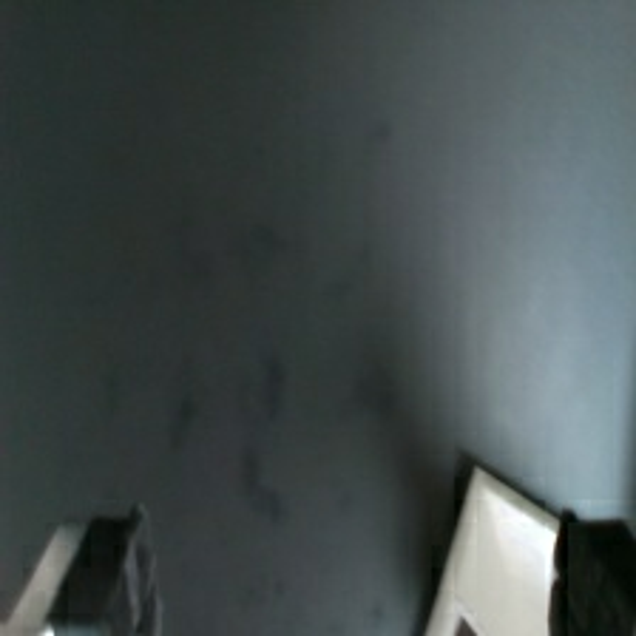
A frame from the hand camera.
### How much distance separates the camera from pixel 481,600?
19.5 cm

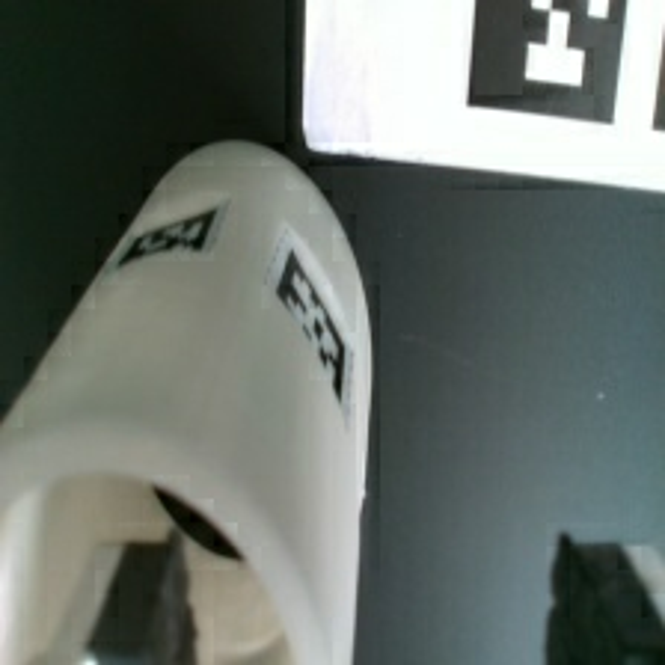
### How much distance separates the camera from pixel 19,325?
15.9 cm

